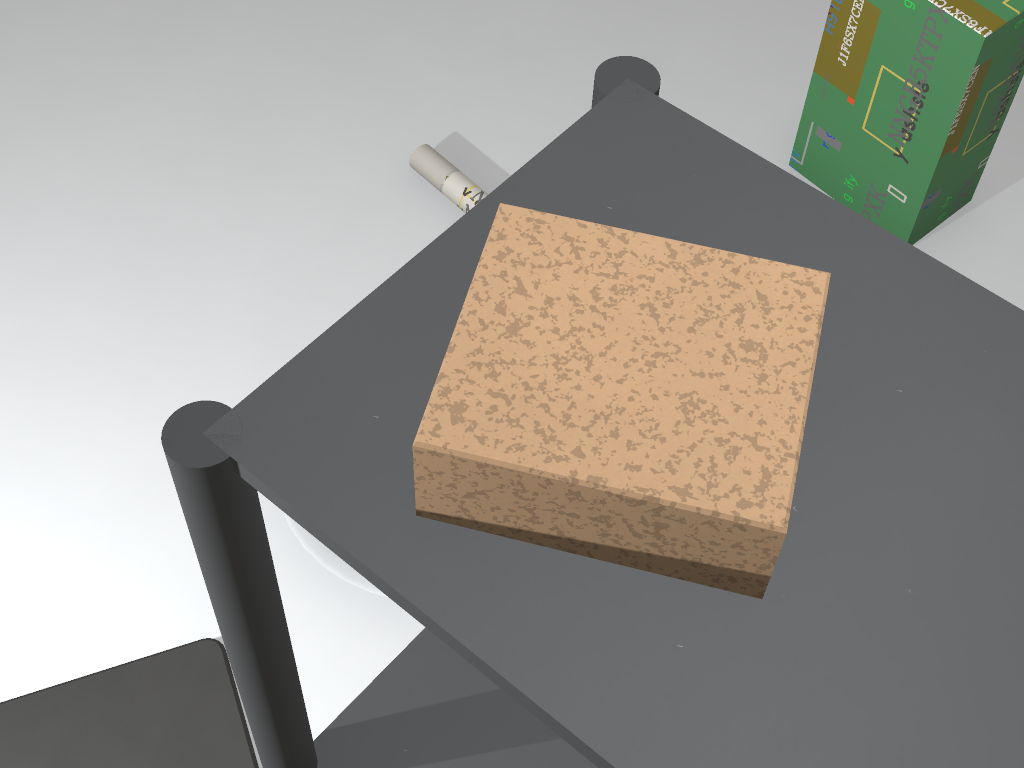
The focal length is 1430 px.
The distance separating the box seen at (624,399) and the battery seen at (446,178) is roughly 62.6 cm.
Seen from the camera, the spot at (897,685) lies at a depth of 28.9 cm.
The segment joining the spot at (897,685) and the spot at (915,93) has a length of 59.5 cm.
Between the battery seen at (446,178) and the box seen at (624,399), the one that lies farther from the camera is the battery.
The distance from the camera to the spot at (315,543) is 74.3 cm.
